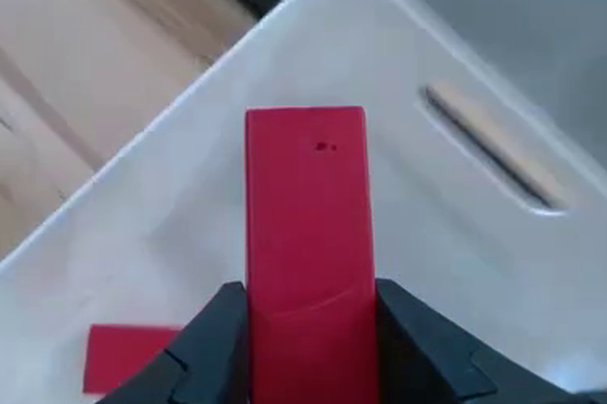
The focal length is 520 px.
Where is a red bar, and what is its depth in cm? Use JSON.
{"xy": [309, 199], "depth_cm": 9.5}
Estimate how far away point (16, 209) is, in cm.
21.1
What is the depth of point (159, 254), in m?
0.207
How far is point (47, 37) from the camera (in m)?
0.222
